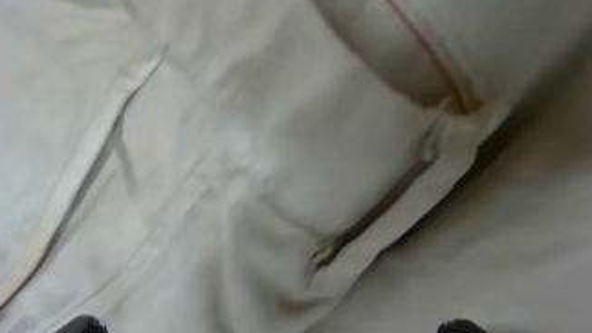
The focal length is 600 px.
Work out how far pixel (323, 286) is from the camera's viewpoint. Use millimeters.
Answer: 209 mm
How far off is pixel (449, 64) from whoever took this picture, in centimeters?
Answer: 18.2 cm
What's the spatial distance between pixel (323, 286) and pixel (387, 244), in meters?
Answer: 0.028 m
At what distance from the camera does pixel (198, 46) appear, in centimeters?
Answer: 20.0 cm
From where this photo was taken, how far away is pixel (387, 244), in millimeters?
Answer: 199 mm
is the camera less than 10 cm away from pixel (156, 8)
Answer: no
